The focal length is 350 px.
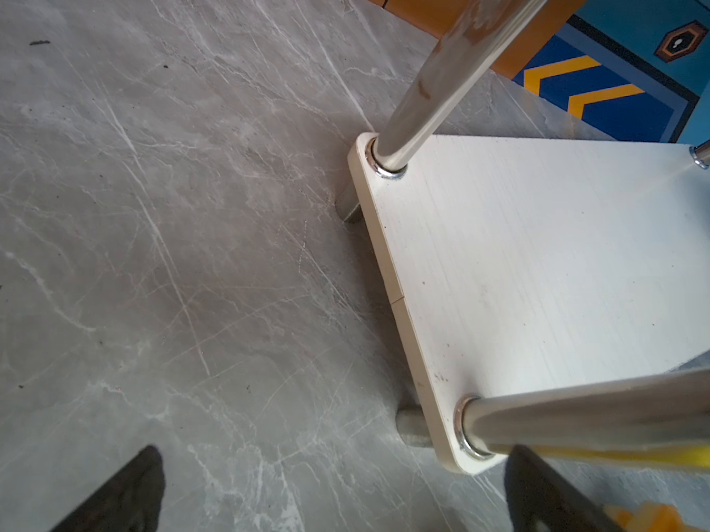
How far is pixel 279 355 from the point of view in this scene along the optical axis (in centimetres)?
22.7

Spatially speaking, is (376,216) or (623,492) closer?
(376,216)

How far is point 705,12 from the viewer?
0.418m

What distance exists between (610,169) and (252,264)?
349mm

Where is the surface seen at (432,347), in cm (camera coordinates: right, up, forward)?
(4.3, -4.3, 20.0)

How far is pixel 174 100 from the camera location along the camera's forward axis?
10.27 inches

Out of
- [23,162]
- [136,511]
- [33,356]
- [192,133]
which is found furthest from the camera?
[192,133]

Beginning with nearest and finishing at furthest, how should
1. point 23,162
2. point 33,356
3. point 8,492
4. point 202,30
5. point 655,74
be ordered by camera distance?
point 8,492 < point 33,356 < point 23,162 < point 202,30 < point 655,74

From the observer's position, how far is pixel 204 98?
0.272 metres

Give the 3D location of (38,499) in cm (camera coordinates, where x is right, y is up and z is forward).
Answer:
(-14.9, -10.2, 15.9)

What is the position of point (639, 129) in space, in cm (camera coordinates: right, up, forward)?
(42.6, 19.4, 55.5)

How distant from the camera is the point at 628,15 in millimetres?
428

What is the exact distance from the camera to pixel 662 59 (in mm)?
467

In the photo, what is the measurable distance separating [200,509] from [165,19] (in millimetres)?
334

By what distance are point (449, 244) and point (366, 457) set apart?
139mm

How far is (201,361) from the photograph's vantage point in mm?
207

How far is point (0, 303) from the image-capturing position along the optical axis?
0.177 m

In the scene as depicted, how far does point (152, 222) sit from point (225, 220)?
0.046m

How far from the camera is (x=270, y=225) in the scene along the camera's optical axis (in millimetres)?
258

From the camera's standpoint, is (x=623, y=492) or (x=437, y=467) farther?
(x=623, y=492)

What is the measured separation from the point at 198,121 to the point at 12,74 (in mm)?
113

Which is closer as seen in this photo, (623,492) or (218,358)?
(218,358)

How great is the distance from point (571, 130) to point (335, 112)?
358 millimetres
